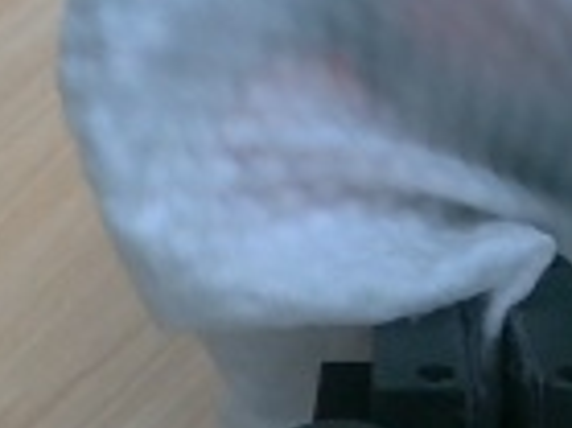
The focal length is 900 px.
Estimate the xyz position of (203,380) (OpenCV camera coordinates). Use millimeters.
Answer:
(-18, 37, 201)

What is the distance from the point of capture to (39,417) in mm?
203

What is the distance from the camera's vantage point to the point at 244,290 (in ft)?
0.306

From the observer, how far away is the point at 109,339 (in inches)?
8.31

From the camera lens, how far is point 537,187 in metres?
0.097

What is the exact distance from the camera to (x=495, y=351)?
90 millimetres

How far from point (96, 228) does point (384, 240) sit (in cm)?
14.7

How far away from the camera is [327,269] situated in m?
0.093

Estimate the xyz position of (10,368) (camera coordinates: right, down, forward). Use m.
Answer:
(-0.063, 0.036, 0.212)

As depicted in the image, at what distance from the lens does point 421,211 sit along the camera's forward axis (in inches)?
3.74

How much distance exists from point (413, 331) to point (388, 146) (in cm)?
2.0

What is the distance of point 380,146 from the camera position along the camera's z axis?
93mm

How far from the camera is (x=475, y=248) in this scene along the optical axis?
93mm

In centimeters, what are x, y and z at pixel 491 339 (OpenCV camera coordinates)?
(2.1, 1.3, 9.0)
